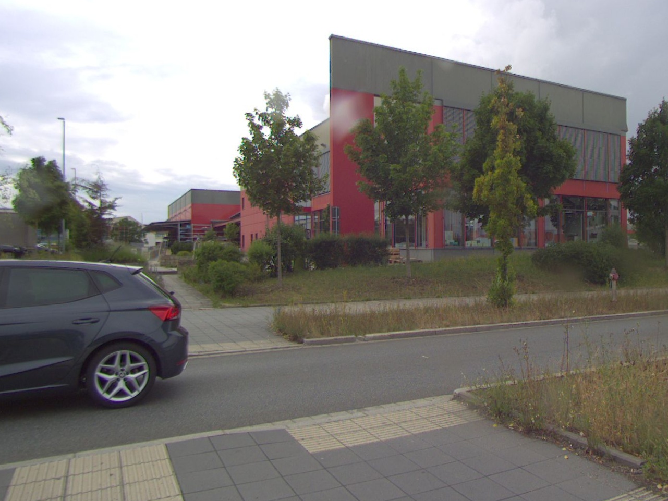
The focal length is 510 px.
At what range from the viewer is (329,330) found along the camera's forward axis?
31.6 feet

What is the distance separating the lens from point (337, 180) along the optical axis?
26.6m

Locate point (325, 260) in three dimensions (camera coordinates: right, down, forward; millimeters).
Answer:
(-357, 455, 24096)

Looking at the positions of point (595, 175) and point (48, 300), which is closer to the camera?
point (48, 300)

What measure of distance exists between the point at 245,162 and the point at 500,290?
9.51 metres

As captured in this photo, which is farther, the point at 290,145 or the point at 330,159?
the point at 330,159

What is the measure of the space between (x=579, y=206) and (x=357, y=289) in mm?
23569

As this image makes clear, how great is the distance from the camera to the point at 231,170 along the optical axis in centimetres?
1831

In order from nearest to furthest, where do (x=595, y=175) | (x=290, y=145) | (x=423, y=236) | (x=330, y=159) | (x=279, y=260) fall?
(x=290, y=145)
(x=279, y=260)
(x=330, y=159)
(x=423, y=236)
(x=595, y=175)

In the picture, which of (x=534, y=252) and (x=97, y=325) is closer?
(x=97, y=325)

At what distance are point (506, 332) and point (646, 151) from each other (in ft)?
75.3

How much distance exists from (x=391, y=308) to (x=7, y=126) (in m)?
11.4

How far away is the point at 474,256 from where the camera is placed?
85.2 feet

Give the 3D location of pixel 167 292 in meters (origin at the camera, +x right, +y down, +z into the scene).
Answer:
(-1.71, 0.42, 5.59)

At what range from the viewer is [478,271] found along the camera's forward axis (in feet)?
70.7

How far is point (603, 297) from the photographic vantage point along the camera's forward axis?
14.9m

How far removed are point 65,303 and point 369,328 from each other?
235 inches

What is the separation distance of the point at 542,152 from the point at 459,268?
5803mm

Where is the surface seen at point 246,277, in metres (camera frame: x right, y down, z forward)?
(-3.10, 0.93, 18.99)

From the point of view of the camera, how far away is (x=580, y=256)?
22109 mm

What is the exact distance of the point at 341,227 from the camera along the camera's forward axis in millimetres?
26712

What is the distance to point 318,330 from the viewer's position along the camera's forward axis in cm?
1012

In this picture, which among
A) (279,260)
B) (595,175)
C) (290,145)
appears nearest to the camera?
(290,145)
